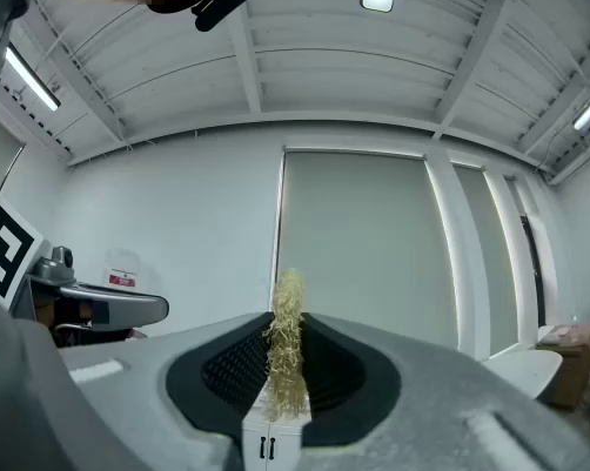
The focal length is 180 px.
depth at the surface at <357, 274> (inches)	50.6
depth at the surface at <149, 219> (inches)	53.0
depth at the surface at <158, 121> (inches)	60.8
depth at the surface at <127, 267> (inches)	39.0
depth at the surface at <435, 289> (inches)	48.1
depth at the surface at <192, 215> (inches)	52.6
